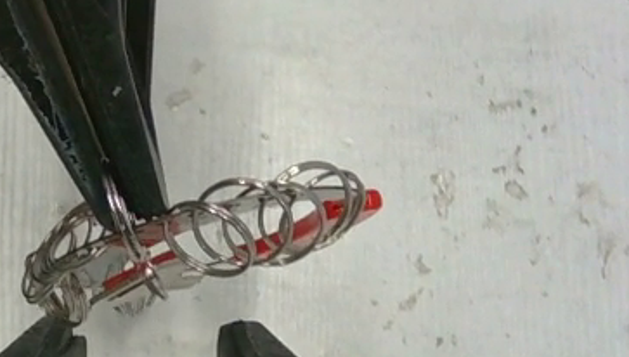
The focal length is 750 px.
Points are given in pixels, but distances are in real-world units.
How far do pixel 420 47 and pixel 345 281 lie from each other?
114 millimetres

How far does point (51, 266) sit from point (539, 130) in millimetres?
252

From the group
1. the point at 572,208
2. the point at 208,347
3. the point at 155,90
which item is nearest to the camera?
the point at 208,347

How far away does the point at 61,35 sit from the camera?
0.141m

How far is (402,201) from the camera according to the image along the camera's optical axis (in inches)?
13.57

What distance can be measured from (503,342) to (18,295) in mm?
208

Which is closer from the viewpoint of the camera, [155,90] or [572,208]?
[155,90]

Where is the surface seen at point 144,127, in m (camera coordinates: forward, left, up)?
(0.154, 0.035, 0.011)

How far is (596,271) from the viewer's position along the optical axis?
0.355 meters

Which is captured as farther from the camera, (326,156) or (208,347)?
(326,156)

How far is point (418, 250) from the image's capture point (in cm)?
34.1

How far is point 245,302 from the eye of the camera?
319mm

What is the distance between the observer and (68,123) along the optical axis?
0.484ft

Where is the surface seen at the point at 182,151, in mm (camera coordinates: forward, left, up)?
(330, 58, 12)

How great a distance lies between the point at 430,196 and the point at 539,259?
2.14 inches

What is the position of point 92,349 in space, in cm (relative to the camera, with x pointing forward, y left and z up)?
(30.2, 9.2, -7.1)

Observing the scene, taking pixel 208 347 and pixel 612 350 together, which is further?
pixel 612 350

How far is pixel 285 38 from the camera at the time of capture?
13.86 inches

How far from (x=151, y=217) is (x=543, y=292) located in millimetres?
232

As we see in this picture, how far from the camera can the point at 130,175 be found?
0.157 m

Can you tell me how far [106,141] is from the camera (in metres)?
0.152

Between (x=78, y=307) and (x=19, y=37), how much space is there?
0.237 feet

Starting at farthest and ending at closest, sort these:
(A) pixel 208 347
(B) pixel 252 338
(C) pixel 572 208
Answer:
(C) pixel 572 208 → (A) pixel 208 347 → (B) pixel 252 338
